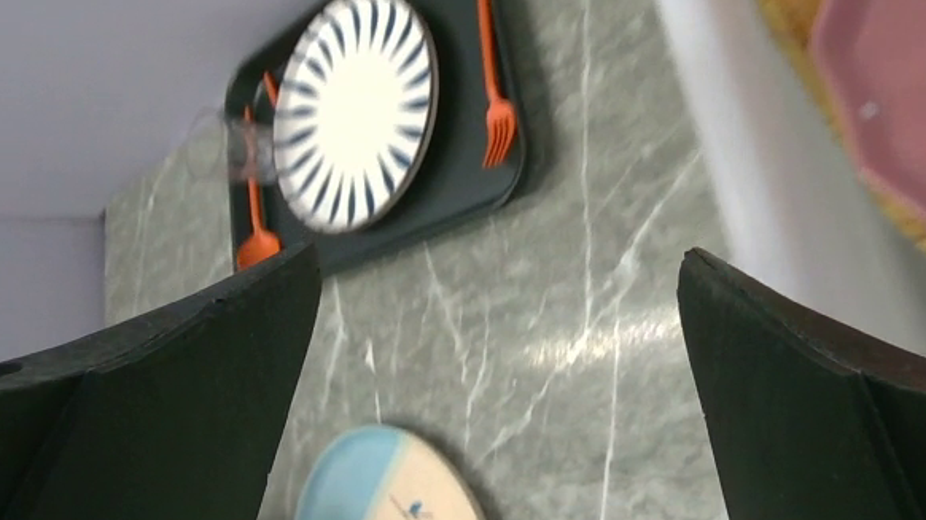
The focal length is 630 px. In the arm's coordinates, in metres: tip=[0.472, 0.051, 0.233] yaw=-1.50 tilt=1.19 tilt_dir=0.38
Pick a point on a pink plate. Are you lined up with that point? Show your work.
Pink plate: pixel (912, 37)
Going straight down, the gripper lands at: (774, 291)
Offset right in the image ≈ 0.080 m
Offset up in the image ≈ 0.085 m
Image right, in the arm's axes = (cos(yaw), sin(yaw)) = (cos(-1.50), sin(-1.50)) = (0.071, -0.997)
Image up, in the arm's axes = (-sin(yaw), cos(yaw)) = (0.997, 0.071)
Move = offset right × image right + offset up × image up = 0.080 × (0.071, -0.997) + 0.085 × (0.997, 0.071) = (0.090, -0.074) m
Goal = tip + move = (0.472, 0.051) + (0.090, -0.074) = (0.562, -0.023) m
Distance to move = √(0.090² + (-0.074)²) = 0.117 m
Lined up (within 0.02 m)? 0.117 ≥ 0.02, so no
